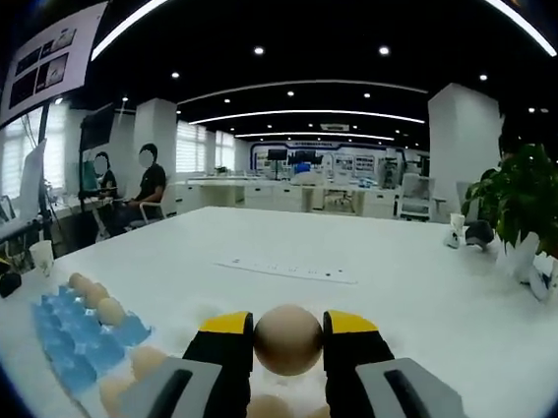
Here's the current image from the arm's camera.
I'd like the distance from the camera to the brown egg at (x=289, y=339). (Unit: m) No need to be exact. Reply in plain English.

The brown egg at (x=289, y=339) is at a depth of 0.09 meters.

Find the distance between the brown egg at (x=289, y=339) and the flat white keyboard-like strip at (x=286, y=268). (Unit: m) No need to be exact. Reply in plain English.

The distance of the brown egg at (x=289, y=339) from the flat white keyboard-like strip at (x=286, y=268) is about 0.34 meters.

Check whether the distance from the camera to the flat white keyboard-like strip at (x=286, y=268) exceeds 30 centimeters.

yes

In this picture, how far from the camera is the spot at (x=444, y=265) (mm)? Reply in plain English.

In this image, the depth of the spot at (x=444, y=265) is roughly 384 millimeters.

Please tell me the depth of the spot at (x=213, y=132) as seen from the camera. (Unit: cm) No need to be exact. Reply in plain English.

Looking through the camera, the spot at (x=213, y=132) is about 588 centimeters away.

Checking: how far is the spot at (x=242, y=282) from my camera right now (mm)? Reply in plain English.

The spot at (x=242, y=282) appears at a camera distance of 359 millimeters.

